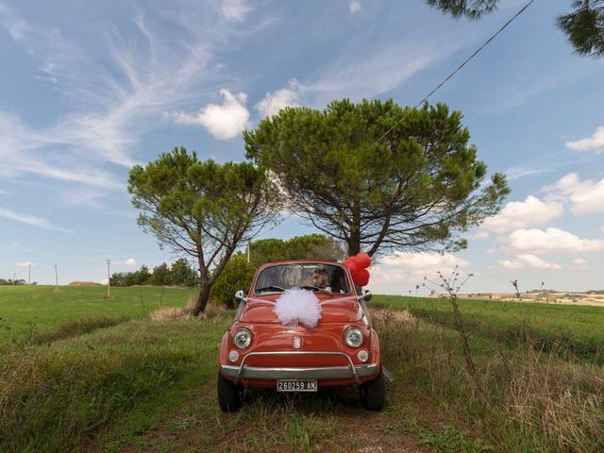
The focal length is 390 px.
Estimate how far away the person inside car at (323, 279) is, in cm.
556.6
